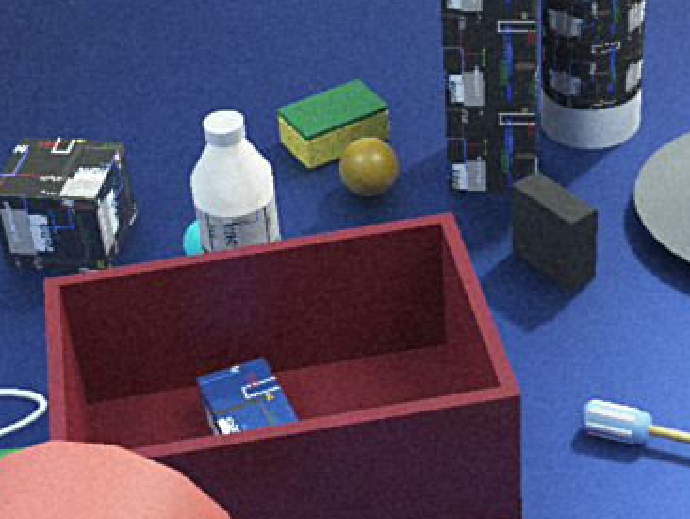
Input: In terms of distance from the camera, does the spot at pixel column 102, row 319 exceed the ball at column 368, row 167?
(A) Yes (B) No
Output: B
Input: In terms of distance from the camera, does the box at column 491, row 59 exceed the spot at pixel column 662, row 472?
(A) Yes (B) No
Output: A
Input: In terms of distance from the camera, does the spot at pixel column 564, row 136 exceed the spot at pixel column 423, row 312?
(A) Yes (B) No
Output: A
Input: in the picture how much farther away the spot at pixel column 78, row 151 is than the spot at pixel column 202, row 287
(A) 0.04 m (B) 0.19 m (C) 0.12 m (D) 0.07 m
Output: B
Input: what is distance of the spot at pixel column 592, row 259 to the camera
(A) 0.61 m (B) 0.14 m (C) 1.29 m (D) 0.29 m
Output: C
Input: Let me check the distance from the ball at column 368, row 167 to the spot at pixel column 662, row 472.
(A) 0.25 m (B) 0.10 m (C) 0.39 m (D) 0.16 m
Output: C
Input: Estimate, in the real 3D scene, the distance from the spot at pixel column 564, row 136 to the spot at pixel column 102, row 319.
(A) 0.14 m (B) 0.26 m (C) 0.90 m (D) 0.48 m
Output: D
